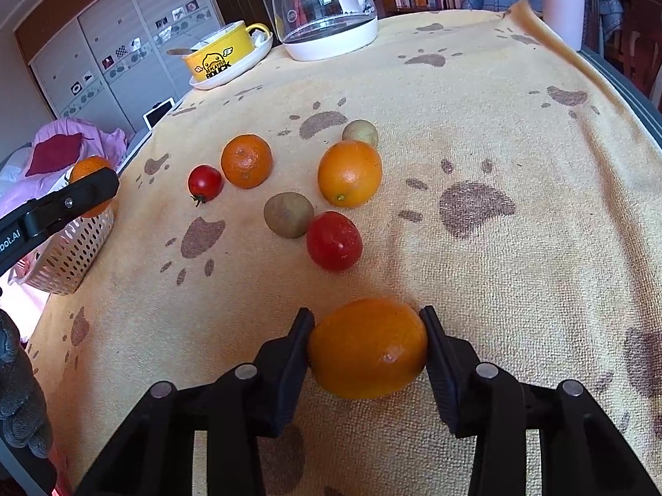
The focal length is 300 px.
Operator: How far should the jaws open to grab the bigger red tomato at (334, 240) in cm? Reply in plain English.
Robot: It measures about 3.1 cm.
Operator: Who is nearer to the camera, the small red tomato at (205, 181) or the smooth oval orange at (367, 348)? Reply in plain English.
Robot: The closer one is the smooth oval orange.
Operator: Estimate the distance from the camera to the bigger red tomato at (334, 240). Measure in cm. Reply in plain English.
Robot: Approximately 14.0 cm.
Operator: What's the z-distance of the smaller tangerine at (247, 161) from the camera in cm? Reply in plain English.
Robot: 19.6 cm, roughly.
